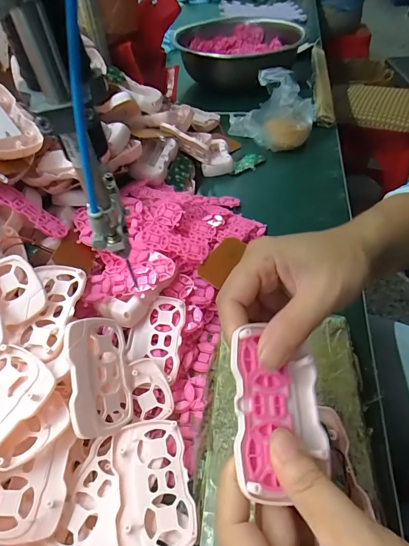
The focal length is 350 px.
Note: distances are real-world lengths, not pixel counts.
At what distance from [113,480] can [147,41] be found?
68.3cm

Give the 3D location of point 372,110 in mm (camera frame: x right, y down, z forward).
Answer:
(629, -610, 1295)

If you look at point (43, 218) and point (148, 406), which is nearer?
point (148, 406)

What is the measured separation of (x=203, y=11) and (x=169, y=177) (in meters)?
1.349

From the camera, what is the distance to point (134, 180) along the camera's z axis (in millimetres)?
482

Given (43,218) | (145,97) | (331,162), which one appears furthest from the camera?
(331,162)

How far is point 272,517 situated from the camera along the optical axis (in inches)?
6.52

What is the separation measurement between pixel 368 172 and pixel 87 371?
1.747 meters

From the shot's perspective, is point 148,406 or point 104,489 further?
point 148,406

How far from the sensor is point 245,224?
18.14 inches

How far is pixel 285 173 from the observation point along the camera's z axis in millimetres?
576

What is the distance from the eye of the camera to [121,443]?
27.1 centimetres

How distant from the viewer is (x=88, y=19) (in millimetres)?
530

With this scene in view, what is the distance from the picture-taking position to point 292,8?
157.7 centimetres

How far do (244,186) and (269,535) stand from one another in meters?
0.474

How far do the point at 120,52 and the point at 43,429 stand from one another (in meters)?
0.585

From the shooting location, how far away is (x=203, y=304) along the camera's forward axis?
0.364 meters

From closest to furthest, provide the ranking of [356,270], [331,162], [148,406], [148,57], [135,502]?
[356,270]
[135,502]
[148,406]
[331,162]
[148,57]

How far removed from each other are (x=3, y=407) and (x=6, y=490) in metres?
0.053

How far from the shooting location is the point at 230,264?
1.269 ft

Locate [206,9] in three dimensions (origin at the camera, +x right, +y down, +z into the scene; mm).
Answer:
(9, -1101, 1446)

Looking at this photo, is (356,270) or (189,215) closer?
(356,270)

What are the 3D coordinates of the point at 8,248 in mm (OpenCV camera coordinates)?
(-172, -21, 308)
